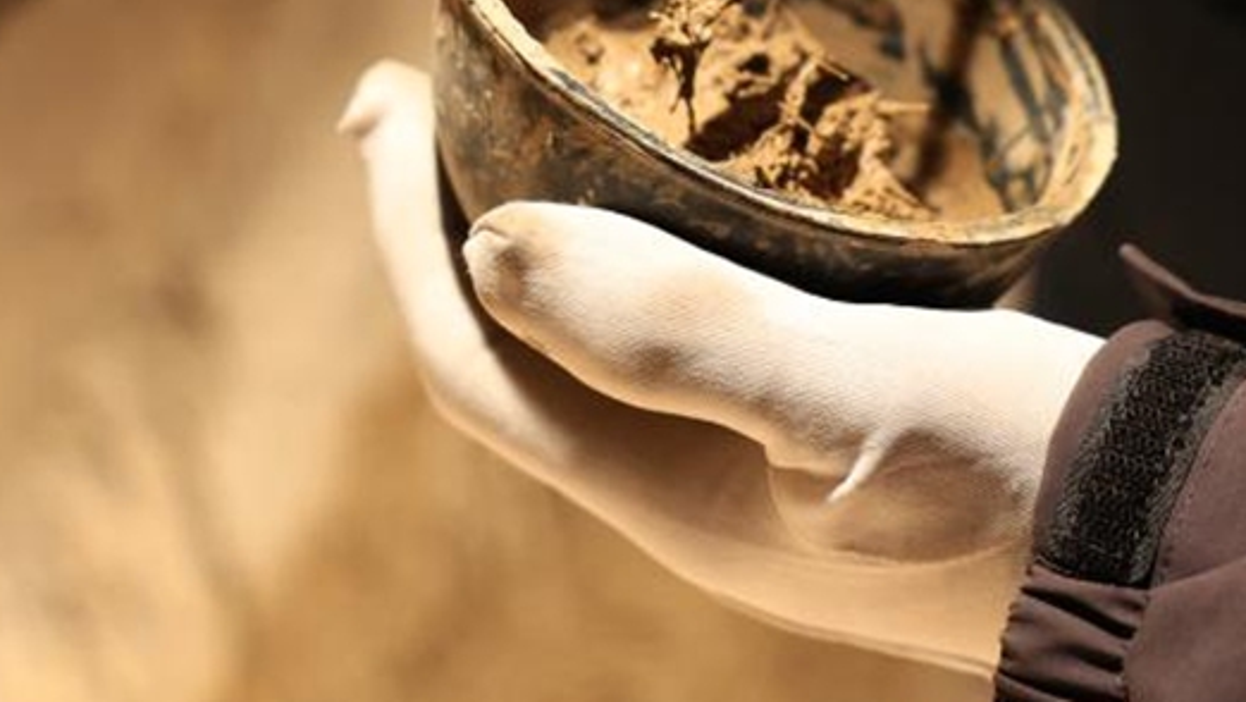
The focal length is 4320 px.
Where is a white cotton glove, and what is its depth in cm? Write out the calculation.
Location: (733, 402)
Edges: (344, 127), (1025, 550)
Apparent span = √((1025 − 344)² + (550 − 127)²) = 802 px
Actual span ≈ 14.6 cm
Distance = focal length × actual span ÷ apparent span = 4320 × 14.6 ÷ 802 = 78.6 cm
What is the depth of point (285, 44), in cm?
128.7
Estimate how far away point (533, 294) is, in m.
0.777
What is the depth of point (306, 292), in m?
1.260
